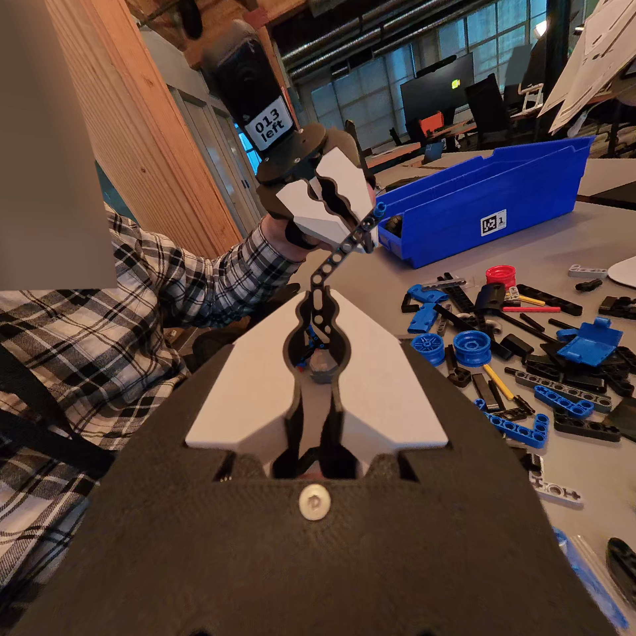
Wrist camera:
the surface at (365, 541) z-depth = 0.04 meters
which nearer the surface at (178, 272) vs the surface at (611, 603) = The surface at (611, 603)
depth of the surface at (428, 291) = 0.37 meters
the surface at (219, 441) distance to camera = 0.06 meters
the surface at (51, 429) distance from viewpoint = 0.21 meters
